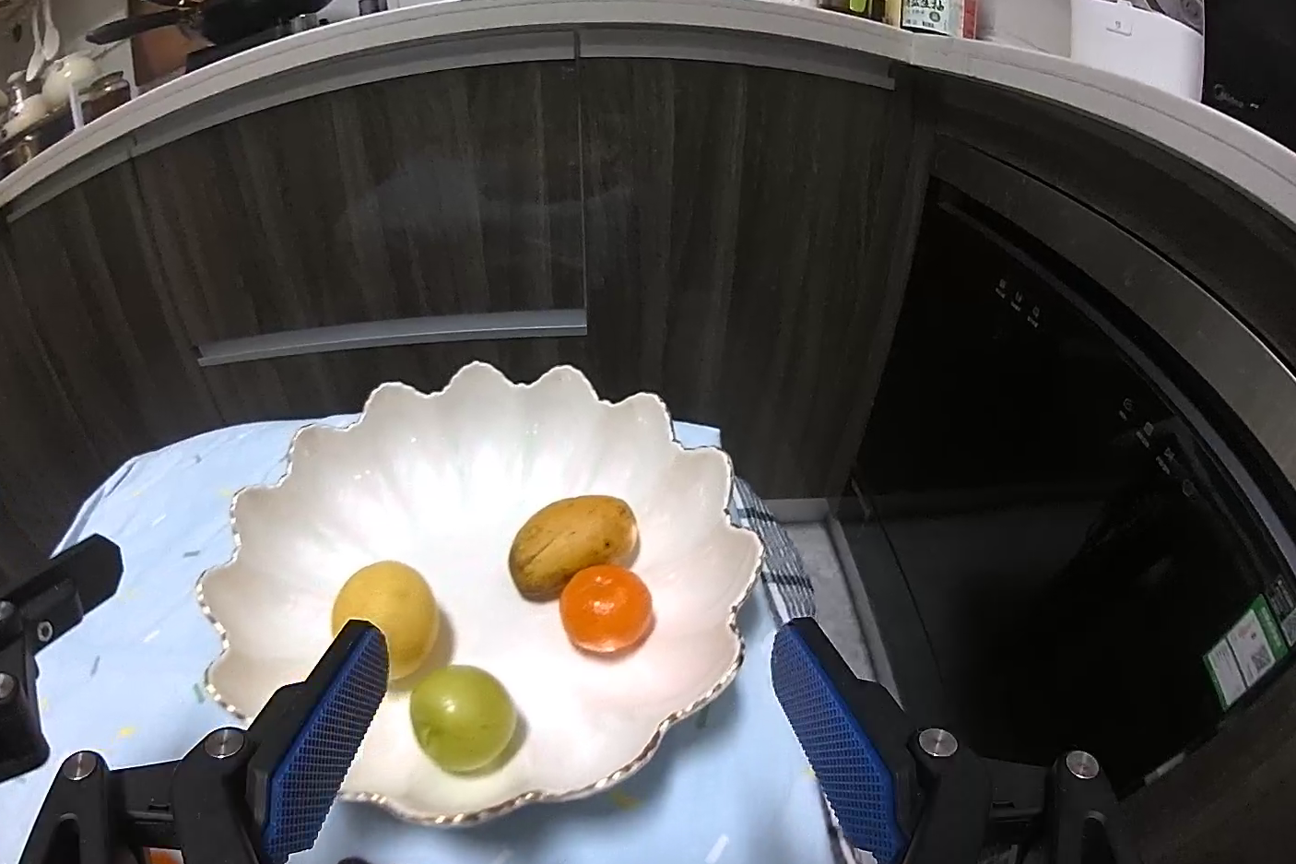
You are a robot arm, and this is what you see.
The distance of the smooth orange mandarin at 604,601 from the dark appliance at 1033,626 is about 17in.
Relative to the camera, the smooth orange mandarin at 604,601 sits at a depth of 11in.
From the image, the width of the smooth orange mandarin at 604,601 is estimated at 2in.
